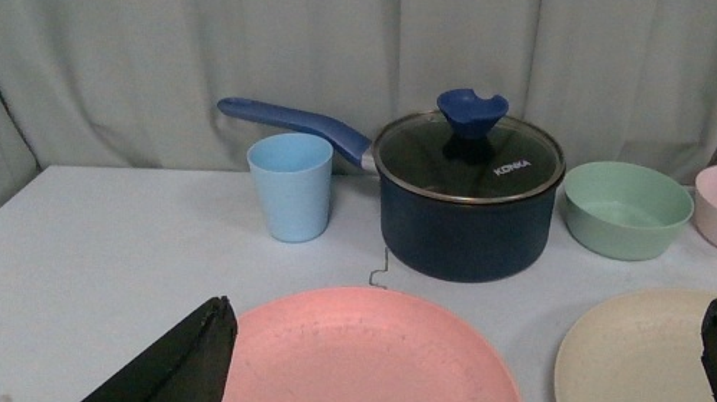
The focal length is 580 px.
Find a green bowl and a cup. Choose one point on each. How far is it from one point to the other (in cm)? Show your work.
Green bowl: pixel (627, 210), depth ≈ 59.8 cm
Cup: pixel (292, 174), depth ≈ 49.4 cm
Gap across the image ≈ 33.1 cm
Depth gap = 59.8 − 49.4 = 10.4 cm
Total distance = √(gap across the image² + depth gap²) = √(33.1² + 10.4²) = 34.7 cm
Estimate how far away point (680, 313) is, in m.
0.45
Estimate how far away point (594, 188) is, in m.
0.61
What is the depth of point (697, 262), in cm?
53.6
